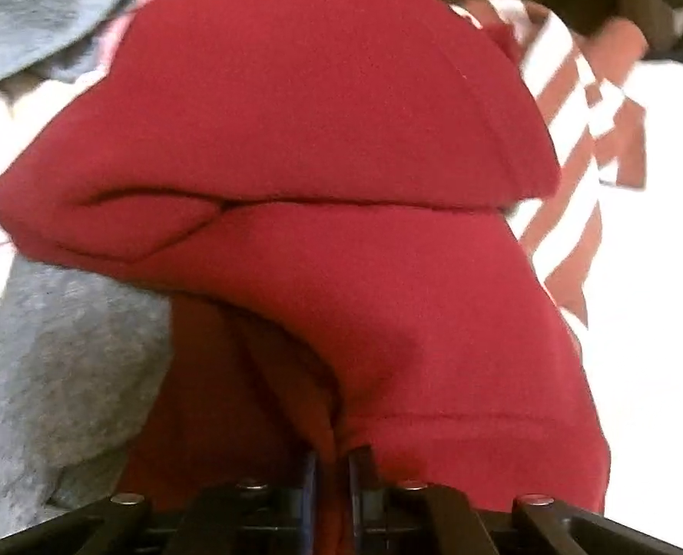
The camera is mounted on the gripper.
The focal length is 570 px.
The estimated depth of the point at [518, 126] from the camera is 18.5 cm.
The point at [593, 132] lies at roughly 29.9 cm from the camera.
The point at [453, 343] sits 15.8 cm from the camera.
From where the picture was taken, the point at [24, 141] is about 28.7 cm away.
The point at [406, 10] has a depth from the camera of 18.1 cm.
